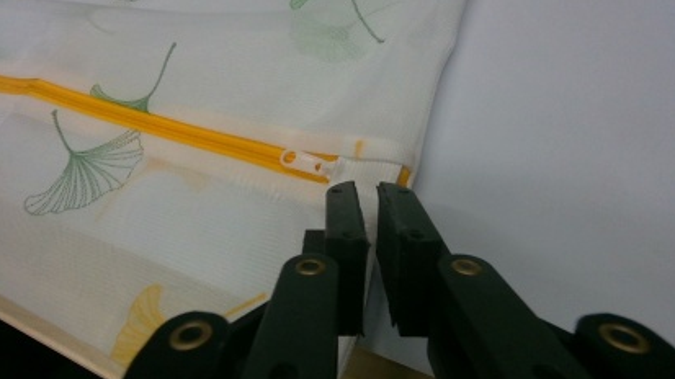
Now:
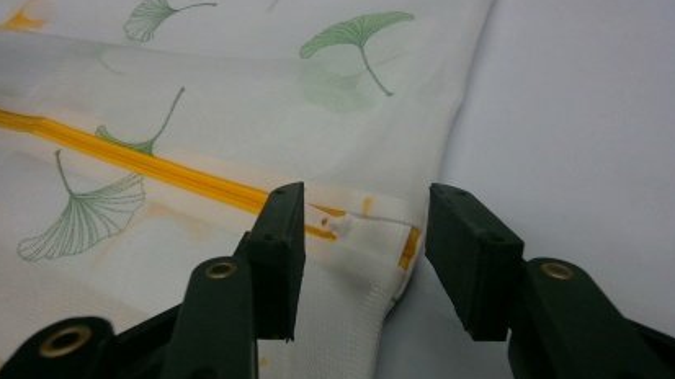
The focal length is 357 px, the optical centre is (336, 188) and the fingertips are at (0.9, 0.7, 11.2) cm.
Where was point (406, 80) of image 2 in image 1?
[397, 27]
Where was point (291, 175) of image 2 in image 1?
[285, 125]
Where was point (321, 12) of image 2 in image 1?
out of view
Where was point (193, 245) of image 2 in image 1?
[192, 195]
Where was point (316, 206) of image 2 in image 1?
[310, 153]
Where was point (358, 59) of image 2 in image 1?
[349, 8]
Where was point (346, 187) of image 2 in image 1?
[338, 132]
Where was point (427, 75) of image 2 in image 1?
[419, 22]
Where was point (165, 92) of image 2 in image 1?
[157, 49]
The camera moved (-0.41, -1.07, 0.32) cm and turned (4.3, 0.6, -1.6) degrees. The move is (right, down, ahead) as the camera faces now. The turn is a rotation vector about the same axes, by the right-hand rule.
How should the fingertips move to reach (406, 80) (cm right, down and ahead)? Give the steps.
Match in image 1: (397, 27)
Lens distortion: small
Without the rotation = (397, 27) rotated by (-4.3, -0.6, 1.6) degrees = (395, 60)
Shift in y = 60 - 80 = -20 px
Pixels from centre = 60 - 188 = -128 px
Depth = (focal length · move down - pixels from centre · move ahead) / shift = (357 · (-1.07) - (-128) · 0.32) / (-20) = (-381.99 - (-40.96)) / (-20) = -341.03 / (-20) = 17.1 cm
Right of the camera = (x - centre x) · depth / focal length = (406 - 336) · 17.1 / 357 = 3.4 cm
Down from the camera = (y - centre y) · depth / focal length = (80 - 188) · 17.1 / 357 = -5.2 cm
Offset = (right, down, depth) - fingertips = (3.4, -5.2, 17.1) - (0.9, 0.7, 11.2) = (2.5, -5.9, 5.9) cm
Would closing now pinch that exact spot? no
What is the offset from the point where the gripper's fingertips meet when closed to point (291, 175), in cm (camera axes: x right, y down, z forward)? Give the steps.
Match in image 1: (285, 125)
Lens distortion: small
Without the rotation = (285, 125) rotated by (-4.3, -0.6, 1.6) degrees = (283, 151)
Shift in y = 151 - 175 = -24 px
Pixels from centre = 151 - 188 = -37 px
Depth = (focal length · move down - pixels from centre · move ahead) / shift = (357 · (-1.07) - (-37) · 0.32) / (-24) = (-381.99 - (-11.84)) / (-24) = -370.15 / (-24) = 15.4 cm
Right of the camera = (x - centre x) · depth / focal length = (291 - 336) · 15.4 / 357 = -1.9 cm
Down from the camera = (y - centre y) · depth / focal length = (175 - 188) · 15.4 / 357 = -0.6 cm
Offset = (right, down, depth) - fingertips = (-1.9, -0.6, 15.4) - (0.9, 0.7, 11.2) = (-2.8, -1.3, 4.2) cm
Would closing now pinch that exact spot? no
